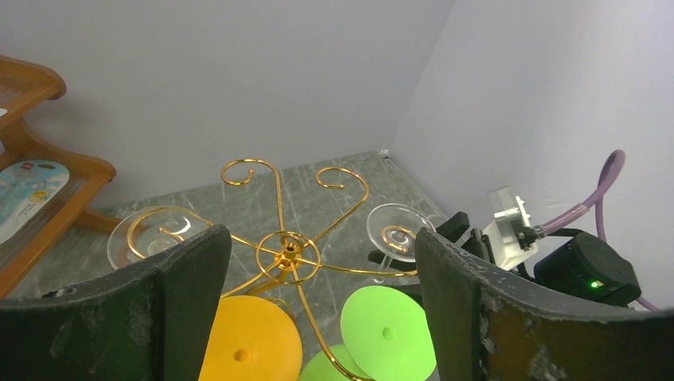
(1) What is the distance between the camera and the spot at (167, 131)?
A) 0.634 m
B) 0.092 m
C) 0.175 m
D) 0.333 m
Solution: A
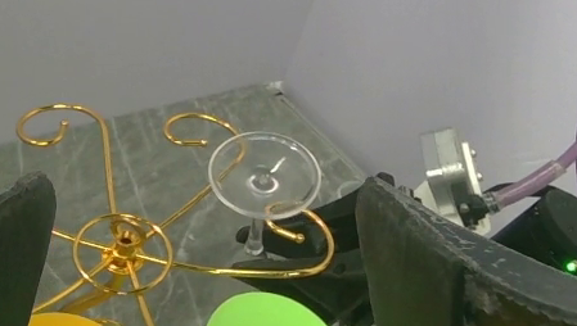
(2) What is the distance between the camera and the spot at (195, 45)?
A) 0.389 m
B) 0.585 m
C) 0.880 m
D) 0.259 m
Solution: C
